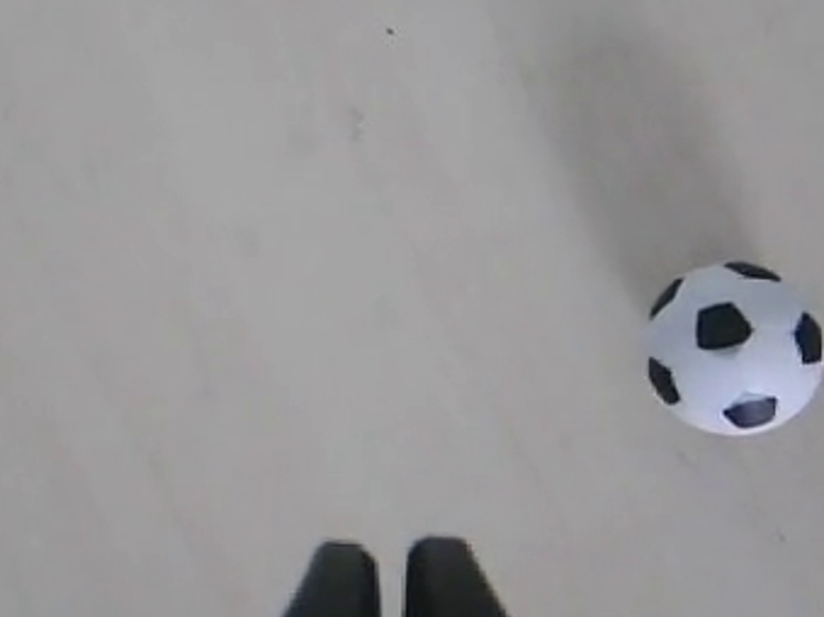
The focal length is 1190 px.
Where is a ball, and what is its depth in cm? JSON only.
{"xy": [732, 338], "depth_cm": 22.5}
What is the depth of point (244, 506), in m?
0.287
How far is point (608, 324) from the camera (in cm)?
26.9
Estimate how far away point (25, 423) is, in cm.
30.5
